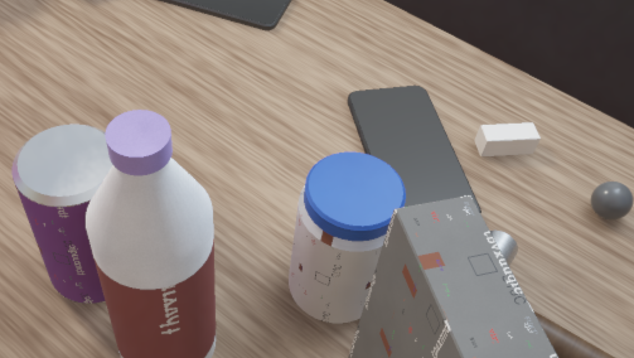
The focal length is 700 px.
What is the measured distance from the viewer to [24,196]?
15.87 inches

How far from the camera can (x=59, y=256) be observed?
1.451 feet

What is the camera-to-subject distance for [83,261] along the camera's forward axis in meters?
0.446

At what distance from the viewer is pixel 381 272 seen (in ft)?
1.194

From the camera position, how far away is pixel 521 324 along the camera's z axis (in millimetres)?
298

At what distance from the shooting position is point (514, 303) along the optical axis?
30.5 cm

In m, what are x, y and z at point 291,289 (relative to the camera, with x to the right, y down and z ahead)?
(-0.018, 0.079, 0.503)

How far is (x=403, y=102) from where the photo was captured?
644 mm

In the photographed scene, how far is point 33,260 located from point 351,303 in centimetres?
23.7

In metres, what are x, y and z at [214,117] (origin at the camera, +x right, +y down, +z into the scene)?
(-0.091, -0.054, 0.621)

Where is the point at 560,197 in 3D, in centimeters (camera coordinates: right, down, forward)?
(20.2, 1.6, 60.1)

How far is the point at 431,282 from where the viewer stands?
1.007 ft

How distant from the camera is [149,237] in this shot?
342 mm
